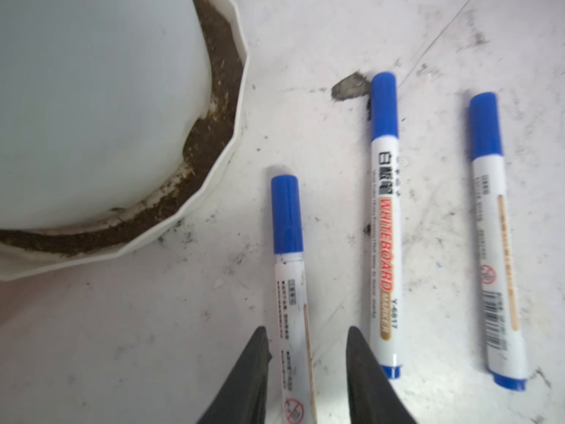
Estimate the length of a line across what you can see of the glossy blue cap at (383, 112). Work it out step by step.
Physical size ≈ 3.3 cm
Edges: (382, 72), (385, 135)
Apparent size = √((385 − 382)² + (135 − 72)²) = 63 px
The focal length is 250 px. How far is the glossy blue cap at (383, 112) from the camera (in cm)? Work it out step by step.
Distance from the camera = focal length × physical size ÷ apparent size = 250 × 3.3 ÷ 63 = 13.1 cm
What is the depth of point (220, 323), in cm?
11.3
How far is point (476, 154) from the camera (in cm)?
13.3
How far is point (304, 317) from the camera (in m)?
0.110
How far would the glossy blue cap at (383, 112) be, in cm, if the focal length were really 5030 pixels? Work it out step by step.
Distance from the camera = focal length × physical size ÷ apparent size = 5030 × 3.3 ÷ 63 = 263.5 cm
